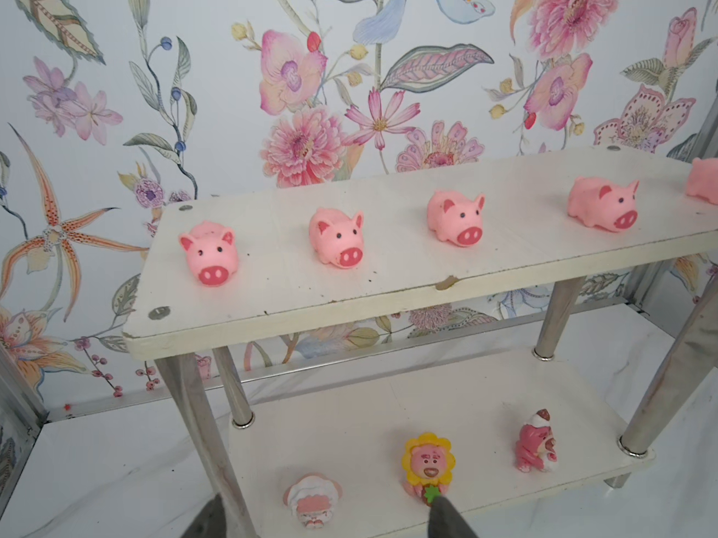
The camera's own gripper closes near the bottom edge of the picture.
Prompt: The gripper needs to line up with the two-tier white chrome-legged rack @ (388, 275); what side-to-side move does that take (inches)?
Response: 1.5 in to the right

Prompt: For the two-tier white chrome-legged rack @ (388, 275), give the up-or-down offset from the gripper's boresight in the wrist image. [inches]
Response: 0.1 in up

